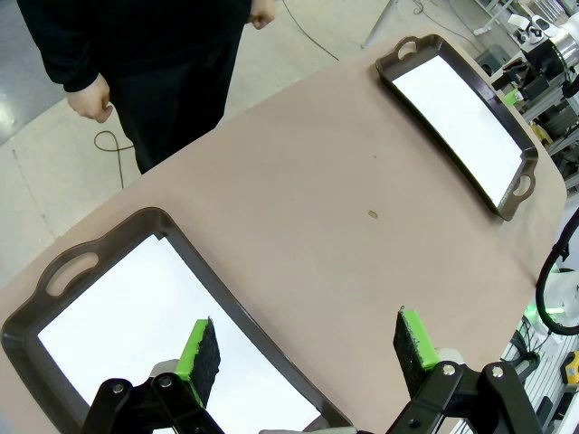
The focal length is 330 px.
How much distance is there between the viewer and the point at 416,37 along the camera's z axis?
0.592m

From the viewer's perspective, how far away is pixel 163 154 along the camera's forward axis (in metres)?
0.816

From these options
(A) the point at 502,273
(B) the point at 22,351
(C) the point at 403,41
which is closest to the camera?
(B) the point at 22,351

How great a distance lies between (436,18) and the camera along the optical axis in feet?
7.585

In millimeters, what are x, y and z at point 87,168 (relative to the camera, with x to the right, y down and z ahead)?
(-889, -228, 1246)

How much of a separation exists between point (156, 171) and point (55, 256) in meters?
0.179

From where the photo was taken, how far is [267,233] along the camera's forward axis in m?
0.423

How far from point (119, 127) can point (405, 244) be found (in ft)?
4.521

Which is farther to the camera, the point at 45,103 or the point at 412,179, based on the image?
the point at 45,103

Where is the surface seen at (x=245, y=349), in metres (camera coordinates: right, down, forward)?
(-0.051, 0.155, 0.369)

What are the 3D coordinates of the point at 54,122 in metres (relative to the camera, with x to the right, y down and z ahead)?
(-1.144, -0.479, 1.263)

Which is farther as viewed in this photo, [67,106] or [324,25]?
[324,25]

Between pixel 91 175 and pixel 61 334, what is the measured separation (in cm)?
114.4

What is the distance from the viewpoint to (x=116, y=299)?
1.139ft

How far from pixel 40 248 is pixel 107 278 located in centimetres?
109.1

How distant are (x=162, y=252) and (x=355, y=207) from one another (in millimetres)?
273

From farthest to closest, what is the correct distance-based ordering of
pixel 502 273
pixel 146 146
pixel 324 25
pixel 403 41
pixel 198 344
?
pixel 324 25 > pixel 146 146 > pixel 403 41 > pixel 502 273 > pixel 198 344

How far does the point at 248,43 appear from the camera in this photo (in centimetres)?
165.0

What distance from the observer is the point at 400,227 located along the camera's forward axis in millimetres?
476

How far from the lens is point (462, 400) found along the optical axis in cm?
8.4

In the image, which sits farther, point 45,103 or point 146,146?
point 45,103

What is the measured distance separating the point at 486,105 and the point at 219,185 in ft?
2.060

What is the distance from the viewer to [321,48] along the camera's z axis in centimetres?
177.0
